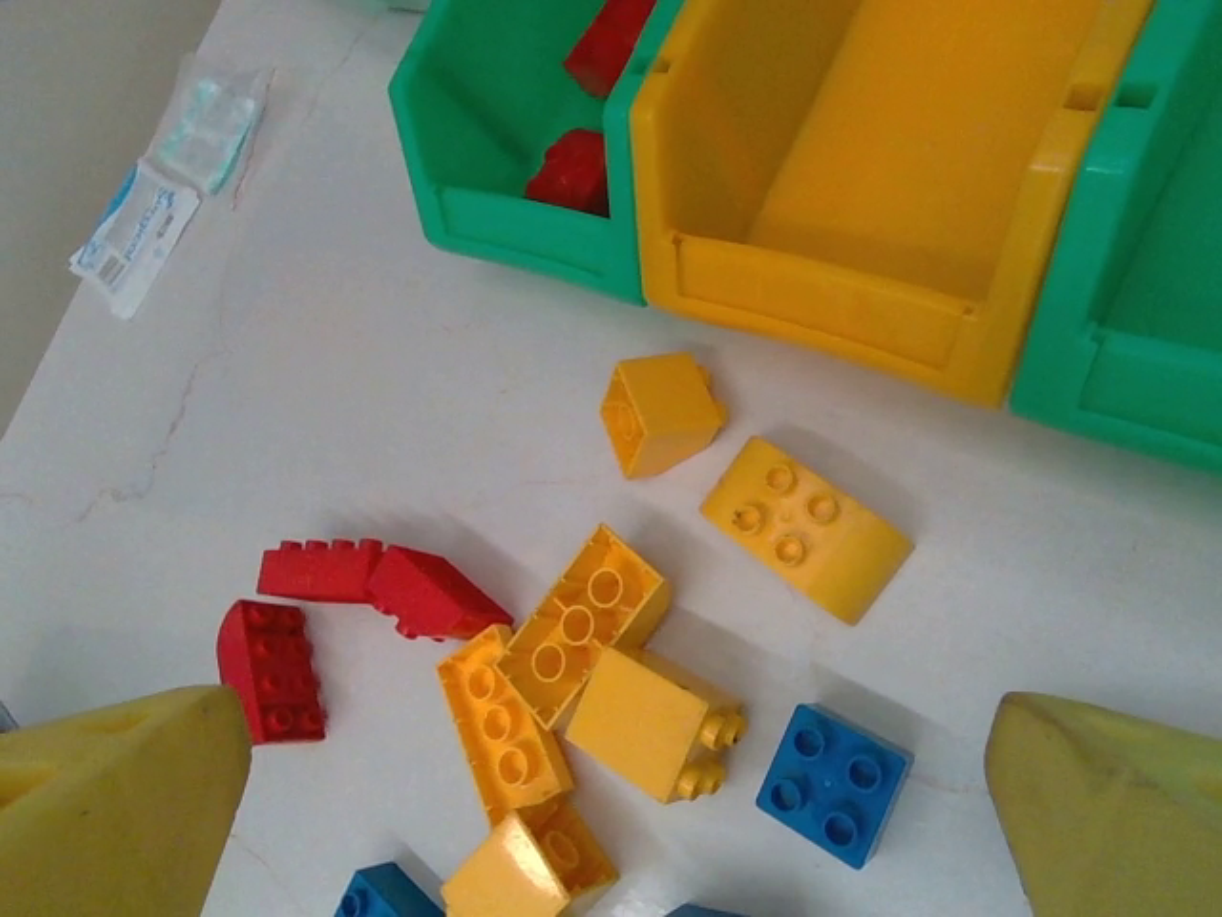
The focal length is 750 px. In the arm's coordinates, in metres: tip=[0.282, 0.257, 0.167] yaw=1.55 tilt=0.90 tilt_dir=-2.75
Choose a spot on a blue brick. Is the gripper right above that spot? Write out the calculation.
Blue brick: pixel (833, 761)
Going straight down, the gripper lands at: (839, 722)
Offset right in the picture ~ -0.003 m
Offset up in the picture ~ -0.010 m
Picture right, in the arm's axes = (cos(yaw), sin(yaw)) = (cos(1.55), sin(1.55)) = (0.021, 1.000)
Picture up, in the arm's axes = (-sin(yaw), cos(yaw)) = (-1.000, 0.021)
Move = offset right * picture right + offset up * picture up = -0.003 * (0.021, 1.000) + (-0.010) * (-1.000, 0.021) = (0.010, -0.003) m
Target = tip + move = (0.282, 0.257) + (0.010, -0.003) = (0.292, 0.254) m
Distance to move = sqrt(0.010**2 + (-0.003)**2) = 0.010 m
Lined up (within 0.02 m)? 0.010 < 0.02, so yes
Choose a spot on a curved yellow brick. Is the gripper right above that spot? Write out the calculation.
Curved yellow brick: pixel (806, 526)
Going straight down, the gripper lands at: (839, 722)
Offset right in the picture ~ -0.004 m
Offset up in the picture ~ 0.057 m
Picture right, in the arm's axes = (cos(yaw), sin(yaw)) = (cos(1.55), sin(1.55)) = (0.021, 1.000)
Picture up, in the arm's axes = (-sin(yaw), cos(yaw)) = (-1.000, 0.021)
Move = offset right * picture right + offset up * picture up = -0.004 * (0.021, 1.000) + 0.057 * (-1.000, 0.021) = (-0.057, -0.003) m
Target = tip + move = (0.282, 0.257) + (-0.057, -0.003) = (0.225, 0.254) m
Distance to move = sqrt((-0.057)**2 + (-0.003)**2) = 0.057 m
Lined up (within 0.02 m)? 0.057 >= 0.02, so no
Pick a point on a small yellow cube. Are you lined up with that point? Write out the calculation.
Small yellow cube: pixel (659, 409)
Going straight down, the gripper lands at: (839, 722)
Offset right in the picture ~ -0.048 m
Offset up in the picture ~ 0.100 m
Picture right, in the arm's axes = (cos(yaw), sin(yaw)) = (cos(1.55), sin(1.55)) = (0.021, 1.000)
Picture up, in the arm's axes = (-sin(yaw), cos(yaw)) = (-1.000, 0.021)
Move = offset right * picture right + offset up * picture up = -0.048 * (0.021, 1.000) + 0.100 * (-1.000, 0.021) = (-0.101, -0.046) m
Target = tip + move = (0.282, 0.257) + (-0.101, -0.046) = (0.181, 0.211) m
Distance to move = sqrt((-0.101)**2 + (-0.046)**2) = 0.111 m
Lined up (within 0.02 m)? 0.111 >= 0.02, so no
